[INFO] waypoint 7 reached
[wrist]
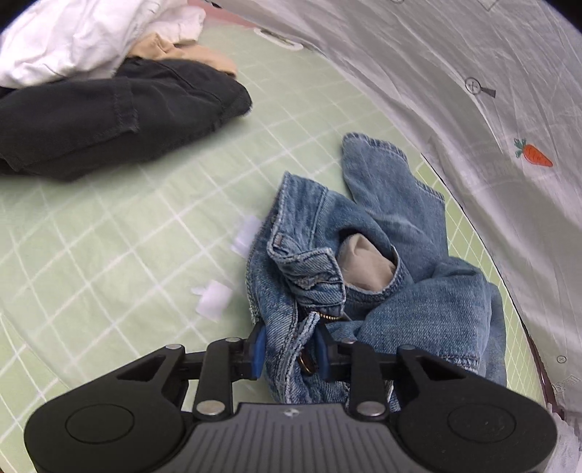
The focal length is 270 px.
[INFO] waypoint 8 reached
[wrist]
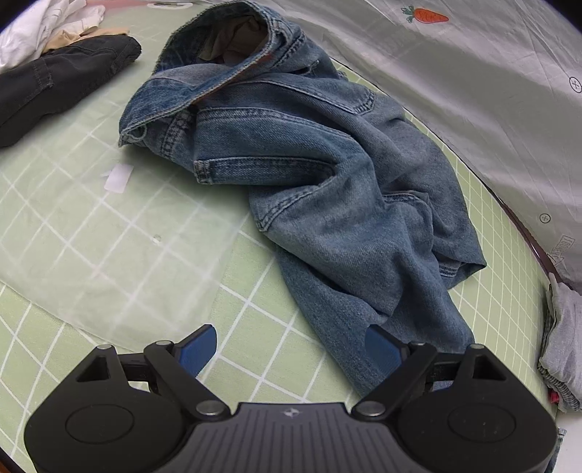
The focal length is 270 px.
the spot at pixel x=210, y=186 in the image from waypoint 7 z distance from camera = 23.2cm.
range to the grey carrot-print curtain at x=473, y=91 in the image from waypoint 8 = 28.5cm.
